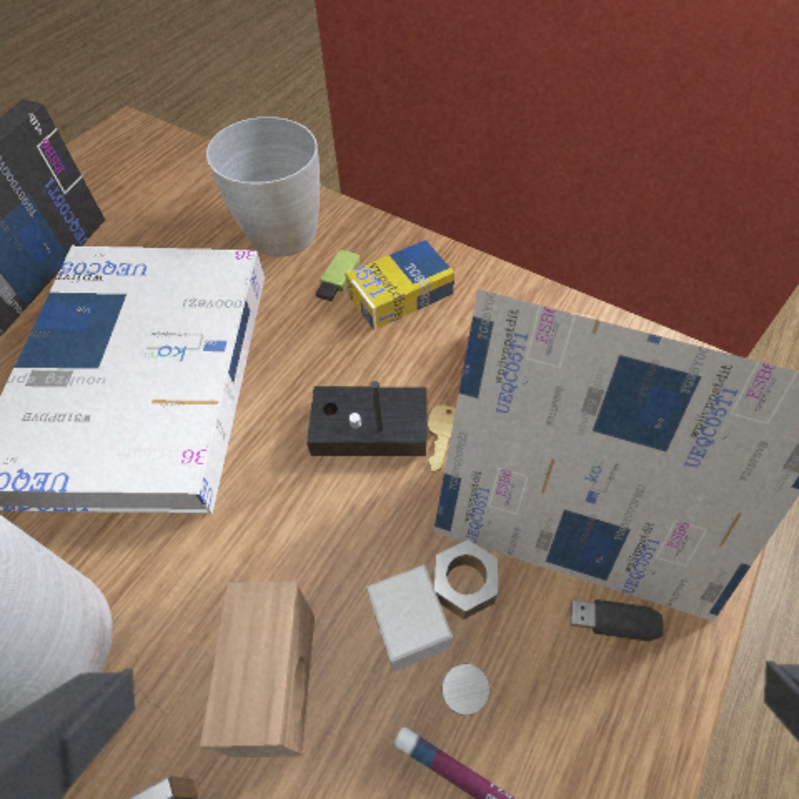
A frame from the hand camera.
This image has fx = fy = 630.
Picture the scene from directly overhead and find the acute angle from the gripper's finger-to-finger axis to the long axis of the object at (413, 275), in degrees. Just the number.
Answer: 32
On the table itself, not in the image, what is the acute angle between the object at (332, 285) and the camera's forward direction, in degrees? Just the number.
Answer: 25
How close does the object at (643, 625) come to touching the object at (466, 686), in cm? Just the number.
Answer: 5
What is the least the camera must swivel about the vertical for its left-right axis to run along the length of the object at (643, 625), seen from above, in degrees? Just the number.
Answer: 10
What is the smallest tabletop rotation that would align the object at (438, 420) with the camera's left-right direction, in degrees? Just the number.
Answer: 74
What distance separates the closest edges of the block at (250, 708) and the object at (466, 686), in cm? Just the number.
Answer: 6
